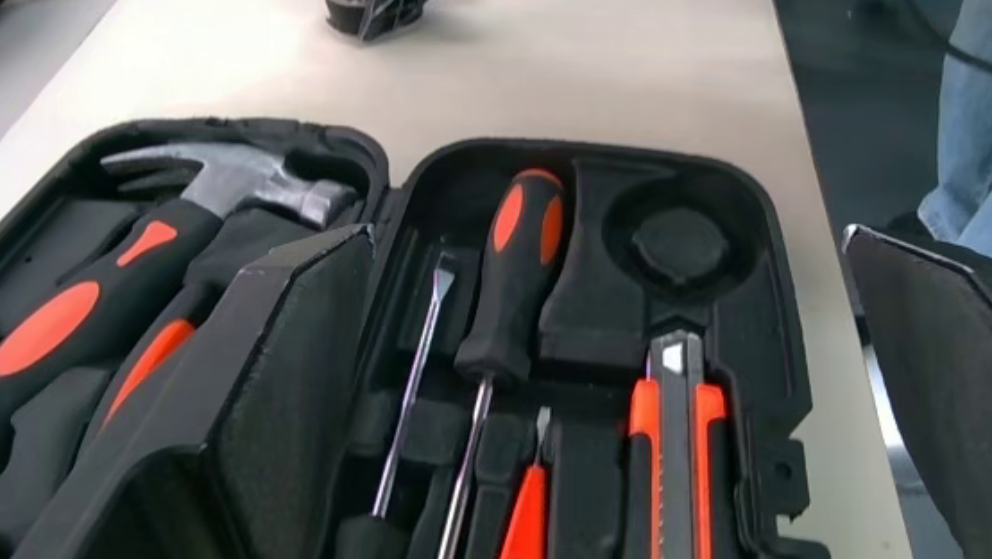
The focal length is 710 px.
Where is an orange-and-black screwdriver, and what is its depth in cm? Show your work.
Position in the image: (675, 538)
Opposite edges: (628, 474), (725, 478)
Size in pixels = √((725 − 628)² + (478 − 474)²) = 97 px
Real size ≈ 2.8 cm
Depth = focal length × real size / size in pixels = 710 × 2.8 / 97 = 20.5 cm
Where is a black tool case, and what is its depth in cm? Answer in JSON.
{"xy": [199, 498], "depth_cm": 5.9}
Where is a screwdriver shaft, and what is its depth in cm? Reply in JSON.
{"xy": [453, 524], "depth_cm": 19.5}
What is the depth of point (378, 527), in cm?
19.2
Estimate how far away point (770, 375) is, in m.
0.219
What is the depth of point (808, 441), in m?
0.228
